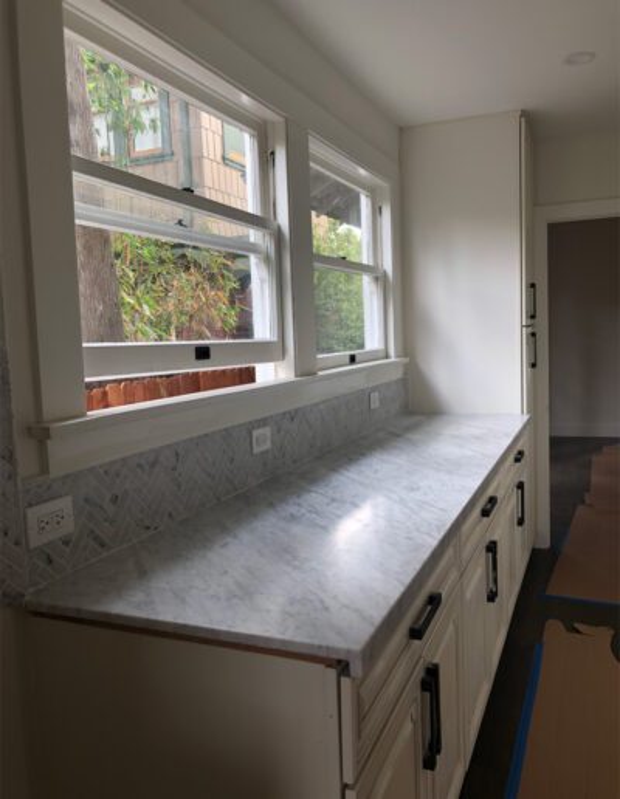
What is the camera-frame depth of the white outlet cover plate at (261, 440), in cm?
221.9
